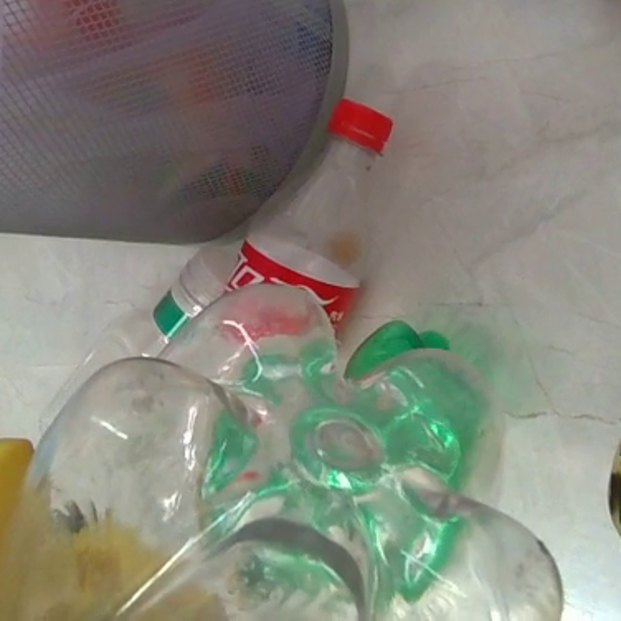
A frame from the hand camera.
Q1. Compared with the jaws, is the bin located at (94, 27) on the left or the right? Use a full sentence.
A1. Relative to the gripper, the bin located at (94, 27) is on the left.

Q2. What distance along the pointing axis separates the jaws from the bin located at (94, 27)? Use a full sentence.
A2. The forward distance from the fingertips along the approach axis to the bin located at (94, 27) is 7.8 in.

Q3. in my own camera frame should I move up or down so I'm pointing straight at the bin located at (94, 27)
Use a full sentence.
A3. In the camera picture, the vertical way to aim at the bin located at (94, 27) is up.

